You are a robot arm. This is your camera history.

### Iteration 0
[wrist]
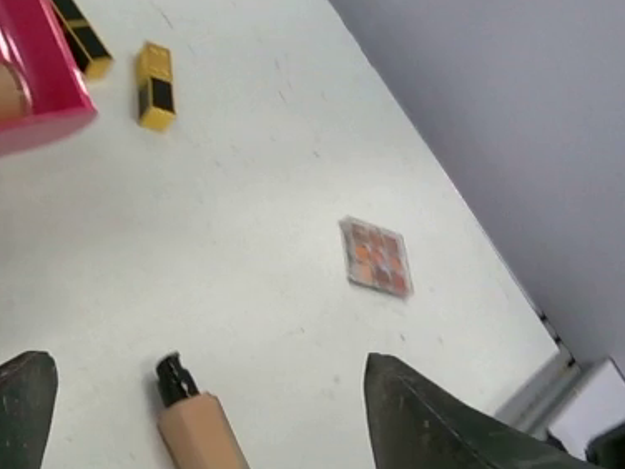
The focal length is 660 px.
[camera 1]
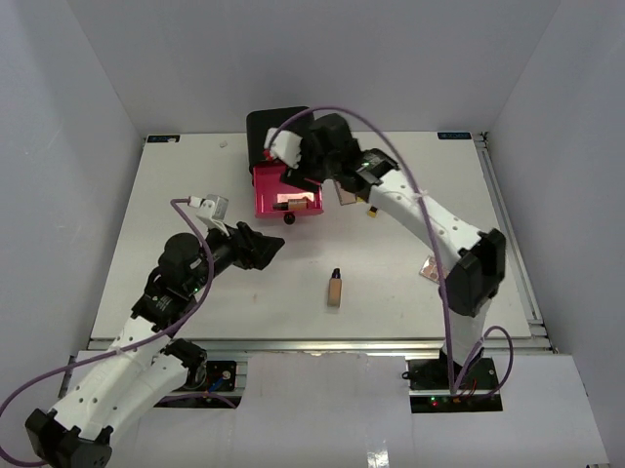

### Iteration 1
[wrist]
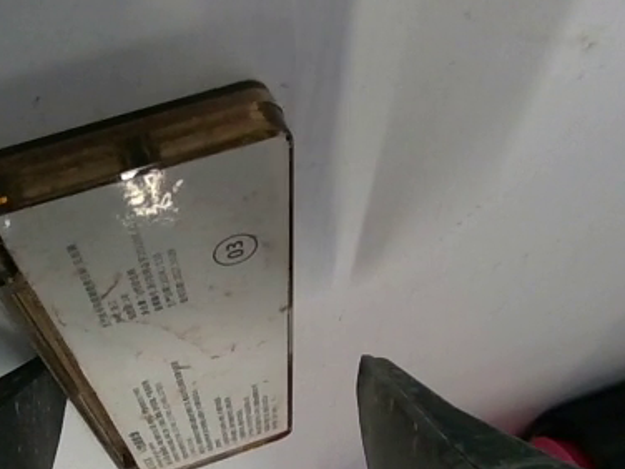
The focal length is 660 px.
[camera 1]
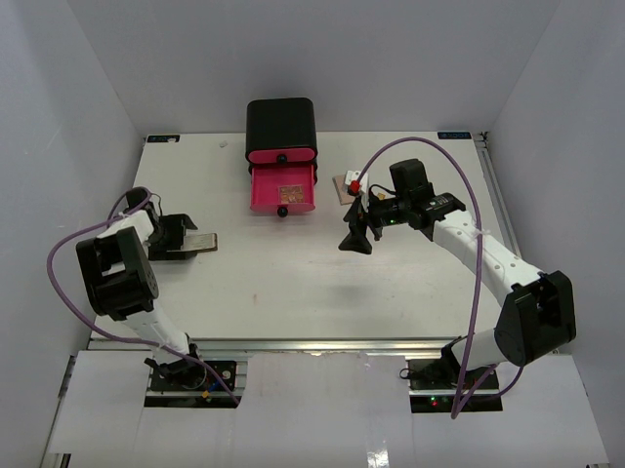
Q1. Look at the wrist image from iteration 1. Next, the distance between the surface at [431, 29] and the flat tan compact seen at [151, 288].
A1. 6.4 centimeters

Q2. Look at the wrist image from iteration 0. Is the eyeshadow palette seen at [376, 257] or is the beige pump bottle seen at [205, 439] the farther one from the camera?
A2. The eyeshadow palette

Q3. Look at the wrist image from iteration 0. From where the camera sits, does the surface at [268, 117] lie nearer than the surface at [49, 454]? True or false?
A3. False

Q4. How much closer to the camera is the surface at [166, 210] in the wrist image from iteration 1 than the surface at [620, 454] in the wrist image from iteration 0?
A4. 39.2 centimeters

